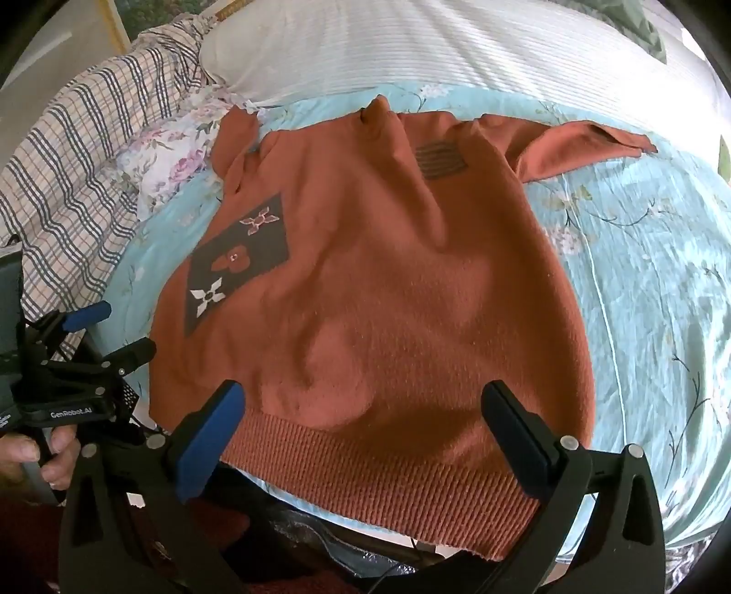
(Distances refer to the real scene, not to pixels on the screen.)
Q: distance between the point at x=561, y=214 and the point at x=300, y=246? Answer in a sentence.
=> distance from the point at x=561, y=214 to the point at x=300, y=246 is roughly 29.4 cm
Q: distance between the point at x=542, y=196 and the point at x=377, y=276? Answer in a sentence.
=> distance from the point at x=542, y=196 to the point at x=377, y=276 is roughly 21.9 cm
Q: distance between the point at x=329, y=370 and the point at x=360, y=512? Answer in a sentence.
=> distance from the point at x=329, y=370 to the point at x=360, y=512 is roughly 10.8 cm
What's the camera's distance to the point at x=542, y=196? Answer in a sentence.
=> From the lens, the point at x=542, y=196 is about 26.5 cm away.
